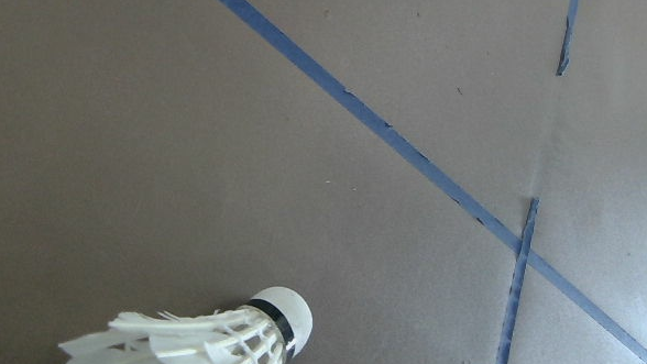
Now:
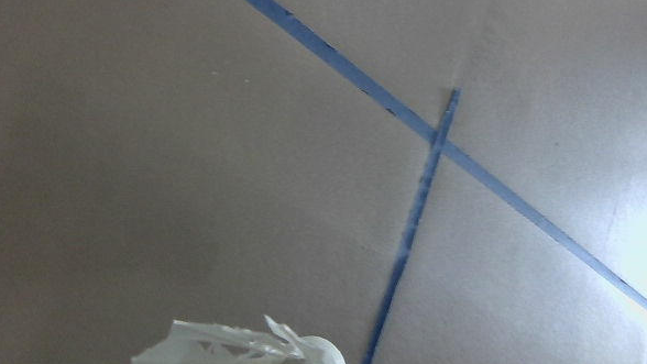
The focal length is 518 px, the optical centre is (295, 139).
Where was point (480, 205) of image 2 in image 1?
[566, 318]
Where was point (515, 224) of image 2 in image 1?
[600, 339]
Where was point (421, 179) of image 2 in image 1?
[511, 290]
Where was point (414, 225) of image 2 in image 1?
[508, 340]
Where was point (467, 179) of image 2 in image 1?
[552, 290]
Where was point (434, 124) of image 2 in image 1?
[518, 233]
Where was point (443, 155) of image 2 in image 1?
[529, 265]
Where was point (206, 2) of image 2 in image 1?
[319, 115]
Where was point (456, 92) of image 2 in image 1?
[534, 201]
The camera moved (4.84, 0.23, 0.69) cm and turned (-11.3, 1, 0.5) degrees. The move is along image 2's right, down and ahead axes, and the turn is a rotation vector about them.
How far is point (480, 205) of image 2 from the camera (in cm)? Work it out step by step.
Match in image 1: (566, 318)
Lens distortion: small
With the camera's turn undone = (566, 318) rotated by (11.3, -1, -0.5) degrees = (544, 206)
Parallax in x = 544 - 480 = 64 px
Pixels from centre = 544 - 295 = 249 px
Depth = (focal length * move right - pixels from centre * move ahead) / parallax = (518 * 4.84 - 249 * 0.69) / 64 = (2507.12 - 171.81) / 64 = 2335.31 / 64 = 36.5 cm
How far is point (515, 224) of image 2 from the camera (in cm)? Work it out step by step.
Match in image 1: (600, 339)
Lens distortion: small
With the camera's turn undone = (600, 339) rotated by (11.3, -1, -0.5) degrees = (574, 225)
Parallax in x = 574 - 515 = 59 px
Pixels from centre = 574 - 295 = 279 px
Depth = (focal length * move right - pixels from centre * move ahead) / parallax = (518 * 4.84 - 279 * 0.69) / 59 = (2507.12 - 192.51) / 59 = 2314.61 / 59 = 39.2 cm
